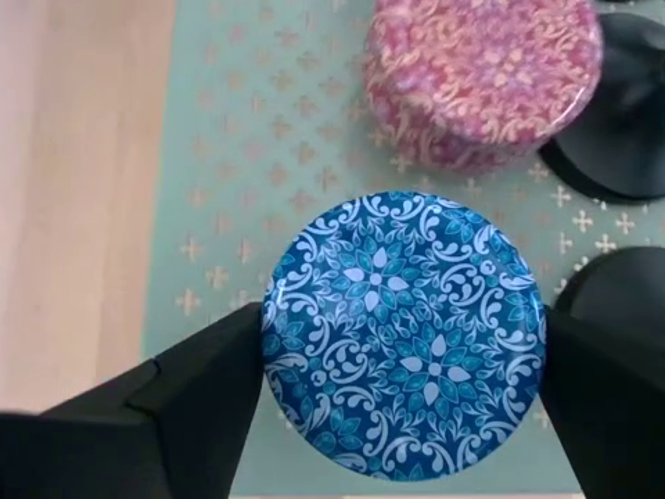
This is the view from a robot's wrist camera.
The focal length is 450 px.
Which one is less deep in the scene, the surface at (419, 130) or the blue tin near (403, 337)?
the blue tin near (403, 337)
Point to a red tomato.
This photo doesn't show any red tomato.
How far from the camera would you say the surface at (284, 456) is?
roughly 130 mm
